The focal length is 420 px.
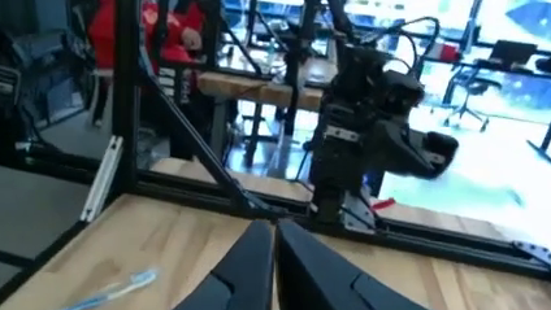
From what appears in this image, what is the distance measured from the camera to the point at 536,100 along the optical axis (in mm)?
3961

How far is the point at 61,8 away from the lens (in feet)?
10.60

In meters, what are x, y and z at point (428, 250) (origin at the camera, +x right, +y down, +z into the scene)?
(0.244, 0.155, 0.695)

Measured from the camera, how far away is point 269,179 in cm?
86.8

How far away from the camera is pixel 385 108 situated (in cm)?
51.5

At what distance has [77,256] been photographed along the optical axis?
558 mm

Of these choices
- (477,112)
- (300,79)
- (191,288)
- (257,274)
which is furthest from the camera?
(477,112)

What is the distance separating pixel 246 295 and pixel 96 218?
0.65 meters

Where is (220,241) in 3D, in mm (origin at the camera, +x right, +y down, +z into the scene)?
(-86, 134, 641)

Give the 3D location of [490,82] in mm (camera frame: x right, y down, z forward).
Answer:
(1851, -627, 3822)

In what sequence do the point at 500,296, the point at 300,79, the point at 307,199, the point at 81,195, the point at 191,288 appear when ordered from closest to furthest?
the point at 191,288
the point at 500,296
the point at 81,195
the point at 307,199
the point at 300,79

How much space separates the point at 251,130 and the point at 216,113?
133.4cm

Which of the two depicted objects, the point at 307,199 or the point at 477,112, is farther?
the point at 477,112

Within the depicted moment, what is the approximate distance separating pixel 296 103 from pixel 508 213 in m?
1.90

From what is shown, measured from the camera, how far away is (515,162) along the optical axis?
3.64 m

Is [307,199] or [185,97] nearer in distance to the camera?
[307,199]

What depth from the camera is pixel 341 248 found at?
0.68 metres

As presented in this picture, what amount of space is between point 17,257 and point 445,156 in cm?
57.3

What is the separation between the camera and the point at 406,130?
1.630 ft

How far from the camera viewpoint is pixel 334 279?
0.237ft

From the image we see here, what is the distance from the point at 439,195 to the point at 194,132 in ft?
8.23

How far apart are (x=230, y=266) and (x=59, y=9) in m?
3.73

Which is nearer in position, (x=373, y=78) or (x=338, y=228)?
(x=373, y=78)
